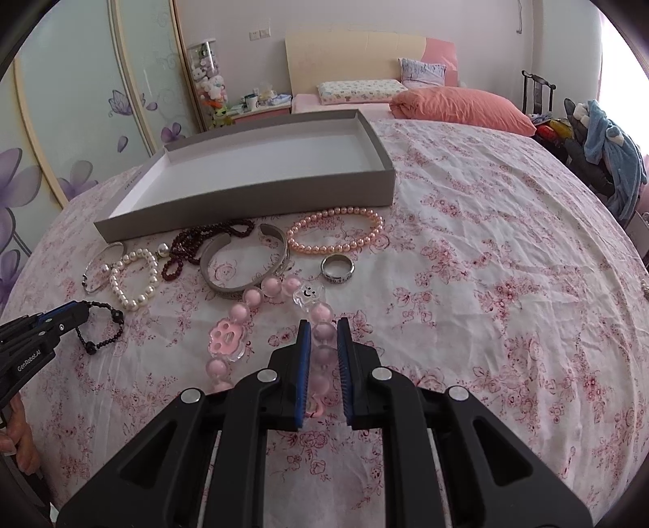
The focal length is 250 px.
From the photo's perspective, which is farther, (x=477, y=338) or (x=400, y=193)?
(x=400, y=193)

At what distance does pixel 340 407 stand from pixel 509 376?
3.77 inches

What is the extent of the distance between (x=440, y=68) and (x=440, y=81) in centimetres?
13.0

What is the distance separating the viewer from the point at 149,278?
17.6 centimetres

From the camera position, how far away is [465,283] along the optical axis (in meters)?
0.15

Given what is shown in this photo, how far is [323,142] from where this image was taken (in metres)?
0.30

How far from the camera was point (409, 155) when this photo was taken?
0.27m

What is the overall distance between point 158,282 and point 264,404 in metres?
0.16

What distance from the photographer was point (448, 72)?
1.51 metres

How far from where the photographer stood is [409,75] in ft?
5.00

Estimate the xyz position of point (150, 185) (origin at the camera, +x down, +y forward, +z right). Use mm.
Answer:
(-119, 301, -264)

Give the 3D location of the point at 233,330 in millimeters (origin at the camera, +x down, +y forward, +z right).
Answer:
(39, 134, -52)

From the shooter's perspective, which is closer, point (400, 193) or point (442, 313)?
point (442, 313)

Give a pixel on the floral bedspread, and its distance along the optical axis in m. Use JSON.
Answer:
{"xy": [487, 284], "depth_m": 0.143}

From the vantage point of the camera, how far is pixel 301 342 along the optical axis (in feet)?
0.32

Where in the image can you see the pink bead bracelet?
[243, 313]

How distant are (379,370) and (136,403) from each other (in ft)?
0.49

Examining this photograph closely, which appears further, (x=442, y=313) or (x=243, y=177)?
(x=243, y=177)

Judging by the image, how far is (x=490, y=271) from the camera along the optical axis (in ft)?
0.49
